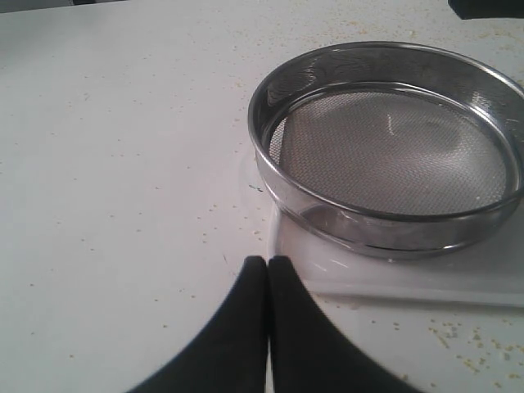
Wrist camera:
For the fingers to line up with the sieve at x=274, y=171, the hand should shift 0.7 cm to the right.
The left/right gap between the gripper fingers and the white tray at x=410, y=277 measures 9.3 cm to the right.
